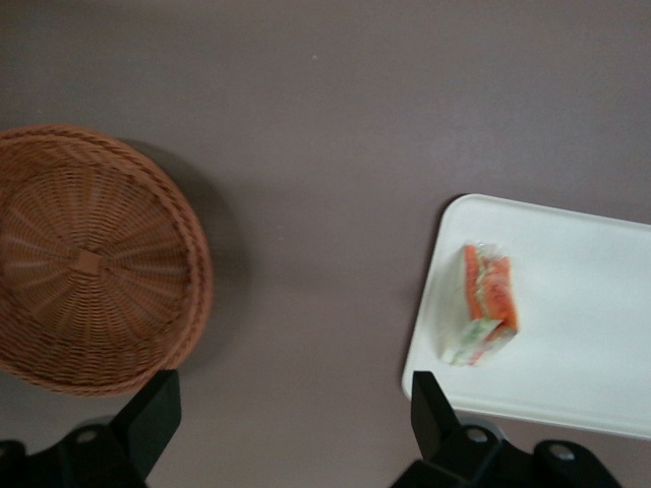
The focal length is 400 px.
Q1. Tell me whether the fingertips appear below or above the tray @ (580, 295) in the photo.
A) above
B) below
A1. B) below

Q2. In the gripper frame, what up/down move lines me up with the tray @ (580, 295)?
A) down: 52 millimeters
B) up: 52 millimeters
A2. A) down: 52 millimeters

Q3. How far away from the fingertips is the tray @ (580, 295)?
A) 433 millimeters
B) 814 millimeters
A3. A) 433 millimeters

